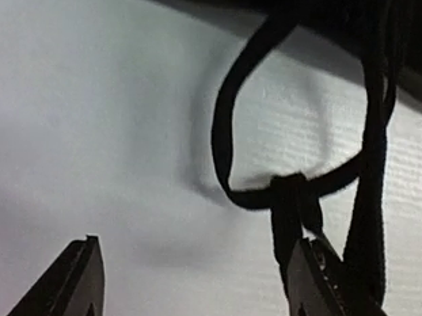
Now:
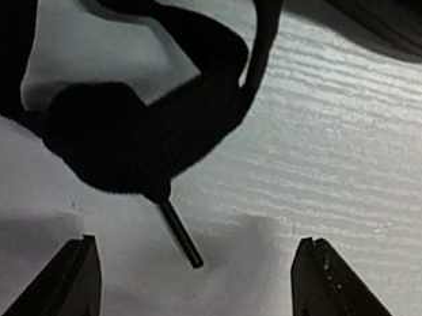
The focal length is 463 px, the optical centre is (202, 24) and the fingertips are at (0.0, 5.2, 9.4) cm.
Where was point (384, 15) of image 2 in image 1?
out of view
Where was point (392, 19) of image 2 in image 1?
out of view
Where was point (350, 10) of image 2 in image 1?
[417, 93]
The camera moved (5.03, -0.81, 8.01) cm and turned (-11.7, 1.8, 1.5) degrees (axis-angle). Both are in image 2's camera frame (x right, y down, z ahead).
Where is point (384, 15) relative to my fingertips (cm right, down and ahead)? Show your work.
In image 1: out of view, so can't triangulate
Depth ~ 9.4 cm
Right of the camera ~ 3.9 cm
Down from the camera ~ -0.2 cm
From the fingertips = (right, down, depth) - fingertips = (3.9, -0.2, 9.4) - (0.0, 5.2, 9.4) = (3.9, -5.4, 0.0) cm
Between the fingers? no
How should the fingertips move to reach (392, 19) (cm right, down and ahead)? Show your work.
In image 1: out of view, so can't triangulate
Depth ~ 9.3 cm
Right of the camera ~ 4.1 cm
Down from the camera ~ -0.1 cm
From the fingertips = (right, down, depth) - fingertips = (4.1, -0.1, 9.3) - (0.0, 5.2, 9.4) = (4.1, -5.3, -0.1) cm
Between the fingers? no
